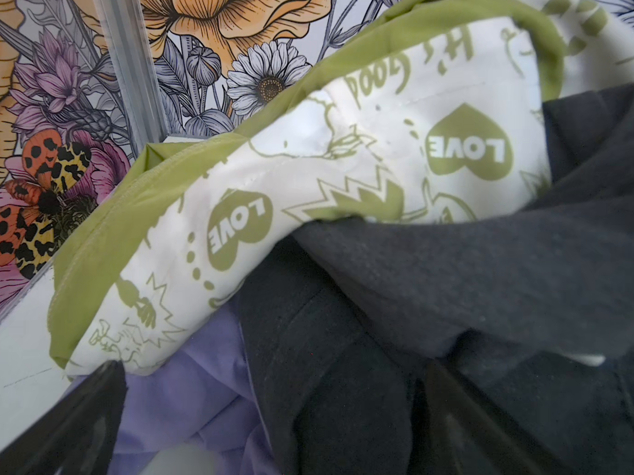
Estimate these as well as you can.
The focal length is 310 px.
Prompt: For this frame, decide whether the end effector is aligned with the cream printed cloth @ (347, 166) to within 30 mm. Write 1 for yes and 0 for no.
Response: 0

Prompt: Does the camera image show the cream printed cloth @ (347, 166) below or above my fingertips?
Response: above

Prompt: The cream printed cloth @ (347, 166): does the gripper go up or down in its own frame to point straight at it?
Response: up

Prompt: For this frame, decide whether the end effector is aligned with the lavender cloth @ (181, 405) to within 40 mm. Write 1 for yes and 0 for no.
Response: 0

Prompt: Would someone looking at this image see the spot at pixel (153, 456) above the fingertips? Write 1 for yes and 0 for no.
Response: 0

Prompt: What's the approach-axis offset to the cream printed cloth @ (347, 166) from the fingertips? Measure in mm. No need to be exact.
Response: 30

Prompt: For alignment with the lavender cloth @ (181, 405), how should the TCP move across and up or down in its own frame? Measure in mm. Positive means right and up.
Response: (-48, -72)

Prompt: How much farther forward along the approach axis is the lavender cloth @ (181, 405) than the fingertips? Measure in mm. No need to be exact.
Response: 39

